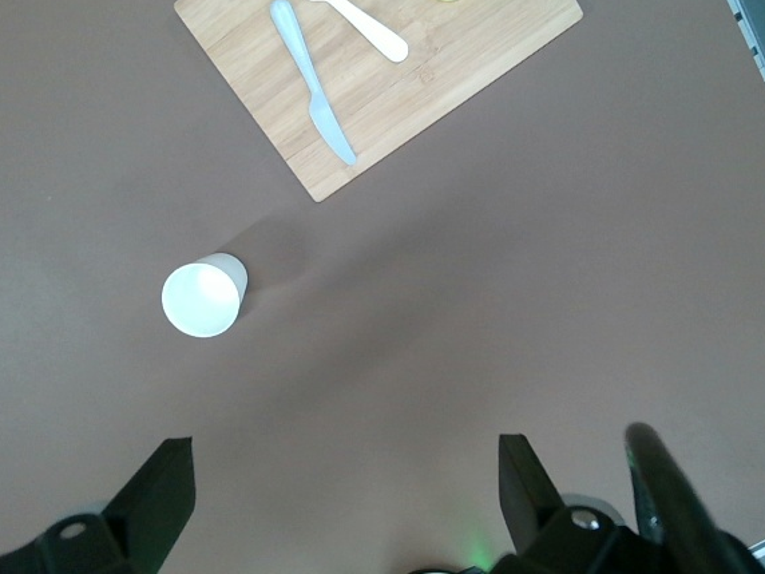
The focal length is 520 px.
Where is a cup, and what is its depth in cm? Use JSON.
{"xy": [203, 292], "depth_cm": 51.2}
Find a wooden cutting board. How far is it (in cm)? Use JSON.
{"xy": [467, 42], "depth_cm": 51.4}
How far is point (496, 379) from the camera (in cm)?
62.0
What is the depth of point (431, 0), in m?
0.503
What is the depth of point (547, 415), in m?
0.633
